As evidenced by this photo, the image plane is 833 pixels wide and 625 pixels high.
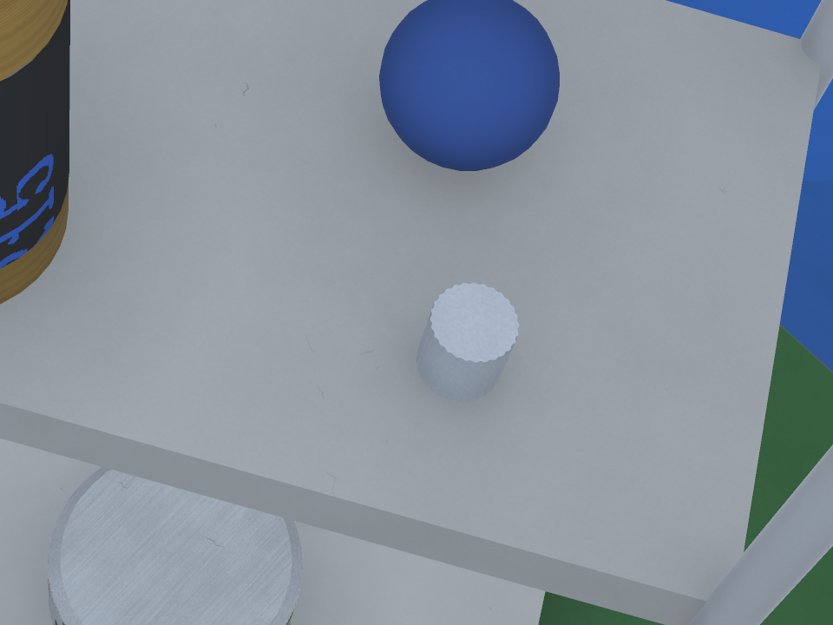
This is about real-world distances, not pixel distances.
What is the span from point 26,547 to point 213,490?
0.290 metres

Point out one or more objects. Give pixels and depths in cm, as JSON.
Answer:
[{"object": "cap", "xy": [467, 342], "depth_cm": 40.5}]

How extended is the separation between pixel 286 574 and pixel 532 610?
0.322ft

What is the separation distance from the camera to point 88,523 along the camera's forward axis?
658mm

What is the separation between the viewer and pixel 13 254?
0.400 meters

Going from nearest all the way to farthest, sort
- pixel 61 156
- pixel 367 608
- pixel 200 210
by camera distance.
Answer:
pixel 61 156
pixel 200 210
pixel 367 608

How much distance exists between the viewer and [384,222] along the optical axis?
0.438 meters

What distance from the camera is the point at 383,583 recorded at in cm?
70.2

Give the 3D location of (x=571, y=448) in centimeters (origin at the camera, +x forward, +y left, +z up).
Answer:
(41.9, -3.3, -2.9)

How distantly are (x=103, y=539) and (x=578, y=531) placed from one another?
28.4 centimetres

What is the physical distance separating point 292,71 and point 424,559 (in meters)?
0.295

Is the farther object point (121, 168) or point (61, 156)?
point (121, 168)

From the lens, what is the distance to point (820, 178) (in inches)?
41.68

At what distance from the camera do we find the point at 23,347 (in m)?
0.410

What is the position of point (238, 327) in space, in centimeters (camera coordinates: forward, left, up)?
(42.0, 3.8, -0.3)

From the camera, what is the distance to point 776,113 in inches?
18.49

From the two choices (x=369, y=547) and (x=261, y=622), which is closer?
(x=261, y=622)

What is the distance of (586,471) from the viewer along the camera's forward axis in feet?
1.367
